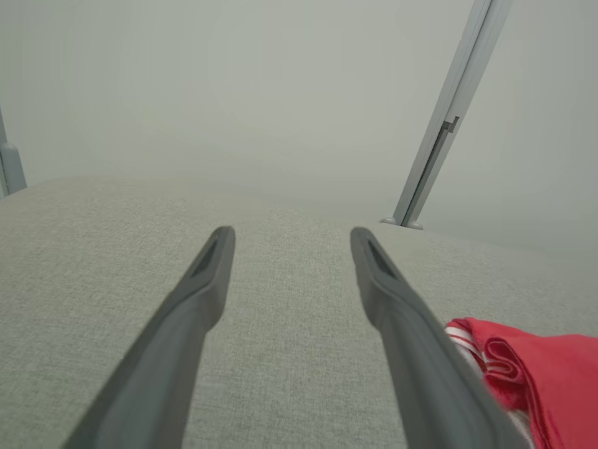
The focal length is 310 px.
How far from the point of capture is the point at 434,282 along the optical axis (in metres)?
0.328

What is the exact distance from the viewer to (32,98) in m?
0.704

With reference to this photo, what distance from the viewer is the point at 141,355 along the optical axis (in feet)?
0.204

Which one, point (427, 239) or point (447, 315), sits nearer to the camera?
point (447, 315)

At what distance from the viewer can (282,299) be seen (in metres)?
0.270

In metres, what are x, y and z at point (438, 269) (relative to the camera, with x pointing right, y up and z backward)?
(0.164, -0.052, -0.356)

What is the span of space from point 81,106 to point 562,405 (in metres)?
0.945

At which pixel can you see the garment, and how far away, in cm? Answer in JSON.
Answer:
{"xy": [588, 386], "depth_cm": 19.8}

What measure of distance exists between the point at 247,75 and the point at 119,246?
19.02 inches

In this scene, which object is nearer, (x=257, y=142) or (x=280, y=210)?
(x=280, y=210)

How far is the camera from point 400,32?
22.58 inches

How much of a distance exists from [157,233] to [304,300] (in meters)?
0.177

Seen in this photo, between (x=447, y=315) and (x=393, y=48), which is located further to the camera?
(x=393, y=48)

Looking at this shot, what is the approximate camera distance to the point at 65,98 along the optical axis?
69.7 centimetres

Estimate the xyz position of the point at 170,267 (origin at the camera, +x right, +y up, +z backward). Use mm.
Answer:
(-118, -39, -282)

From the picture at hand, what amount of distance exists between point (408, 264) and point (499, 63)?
51.7 centimetres

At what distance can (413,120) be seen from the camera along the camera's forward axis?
652mm

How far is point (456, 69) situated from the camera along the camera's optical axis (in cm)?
59.6
